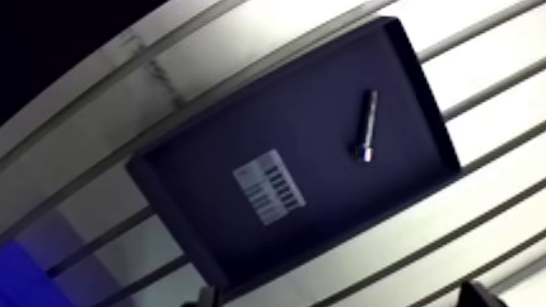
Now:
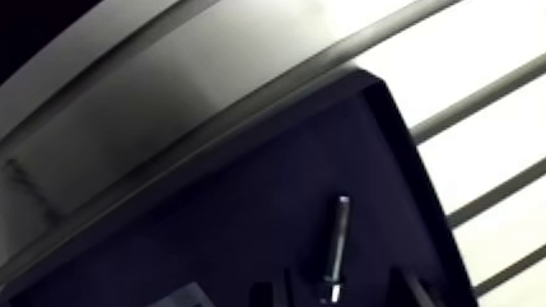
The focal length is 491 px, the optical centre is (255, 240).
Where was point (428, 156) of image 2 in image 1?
[425, 72]
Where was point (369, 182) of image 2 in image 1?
[389, 85]
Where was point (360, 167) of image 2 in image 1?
[384, 75]
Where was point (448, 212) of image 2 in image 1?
[442, 109]
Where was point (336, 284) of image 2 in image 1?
[368, 148]
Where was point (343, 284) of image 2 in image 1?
[372, 148]
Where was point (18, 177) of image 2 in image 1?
[156, 73]
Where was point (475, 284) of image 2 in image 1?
[461, 165]
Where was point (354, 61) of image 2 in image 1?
[380, 11]
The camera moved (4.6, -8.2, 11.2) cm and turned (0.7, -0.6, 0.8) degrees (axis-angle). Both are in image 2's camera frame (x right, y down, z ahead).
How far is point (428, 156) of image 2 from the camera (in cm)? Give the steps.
Same point in image 1: (425, 72)
Lens distortion: too large to triangulate
Estimated depth: about 21.5 cm
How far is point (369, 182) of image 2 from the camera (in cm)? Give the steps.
Same point in image 1: (389, 85)
Lens distortion: too large to triangulate
Estimated depth: about 21.4 cm
